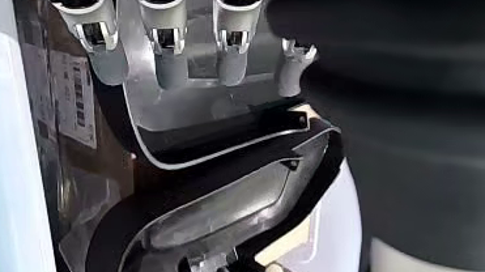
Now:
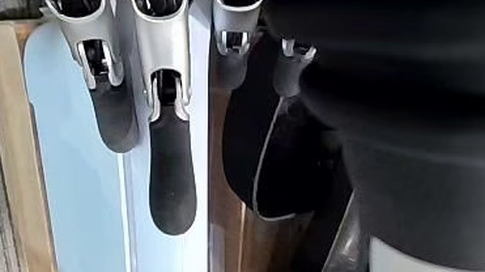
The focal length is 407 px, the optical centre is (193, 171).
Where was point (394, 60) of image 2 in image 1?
on the gripper
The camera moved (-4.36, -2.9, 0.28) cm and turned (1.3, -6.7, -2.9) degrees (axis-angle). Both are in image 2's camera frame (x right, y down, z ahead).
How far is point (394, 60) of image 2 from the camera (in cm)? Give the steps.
Same point in image 1: it moves with the camera, so can't triangulate
Estimated depth ≈ 5.1 cm
